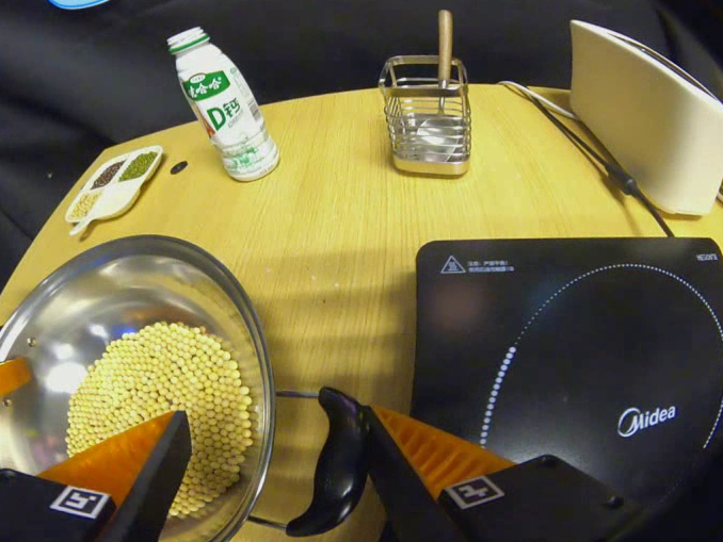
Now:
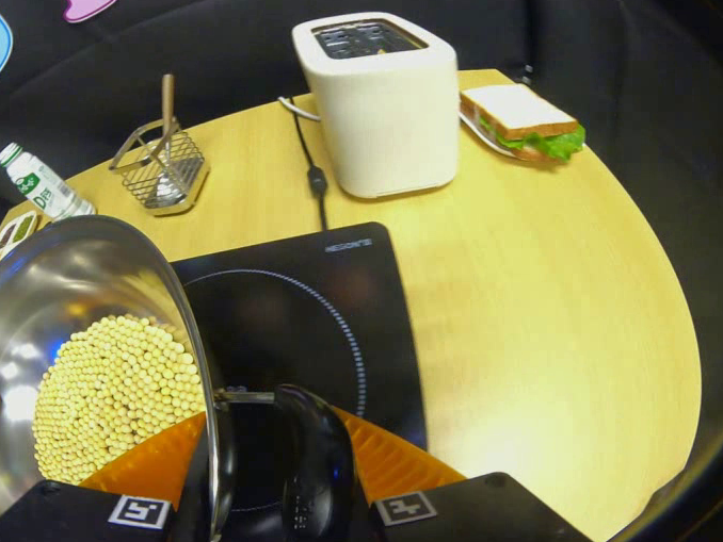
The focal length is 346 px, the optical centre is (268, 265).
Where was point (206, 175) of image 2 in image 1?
[471, 142]
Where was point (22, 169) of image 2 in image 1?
[206, 63]
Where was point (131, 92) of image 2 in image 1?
[310, 36]
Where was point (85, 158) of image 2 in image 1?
hidden
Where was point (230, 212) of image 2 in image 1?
[527, 192]
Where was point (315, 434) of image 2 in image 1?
on the gripper
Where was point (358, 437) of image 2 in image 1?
on the gripper
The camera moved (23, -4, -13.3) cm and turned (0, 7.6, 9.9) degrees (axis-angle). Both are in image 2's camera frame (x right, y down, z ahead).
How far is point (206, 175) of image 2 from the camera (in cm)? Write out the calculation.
Match in image 1: (471, 142)
Lens distortion: too large to triangulate
Depth ≈ 46.1 cm
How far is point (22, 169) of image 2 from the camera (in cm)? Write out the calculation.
Match in image 1: (206, 63)
Lens distortion: too large to triangulate
Depth ≈ 39.3 cm
